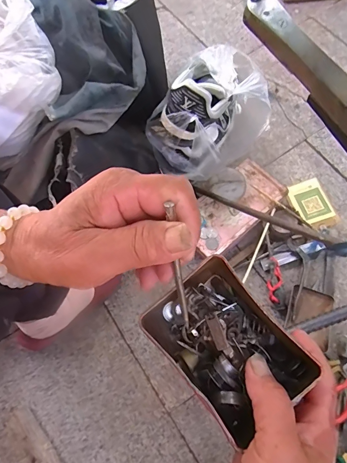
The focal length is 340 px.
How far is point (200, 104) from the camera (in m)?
0.62
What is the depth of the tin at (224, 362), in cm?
26.0
